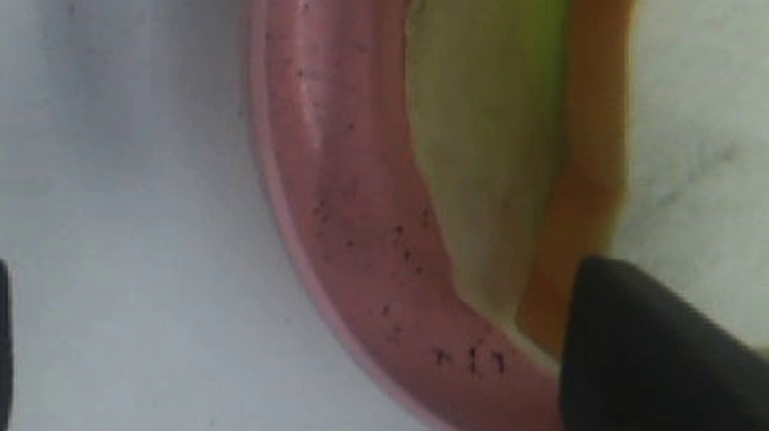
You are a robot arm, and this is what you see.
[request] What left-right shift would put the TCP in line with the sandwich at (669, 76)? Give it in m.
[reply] 0.075 metres right.
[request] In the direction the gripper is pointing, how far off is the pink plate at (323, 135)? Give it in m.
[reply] Approx. 0.097 metres.
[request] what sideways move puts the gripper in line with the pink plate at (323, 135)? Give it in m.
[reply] Approximately 0.009 metres right.
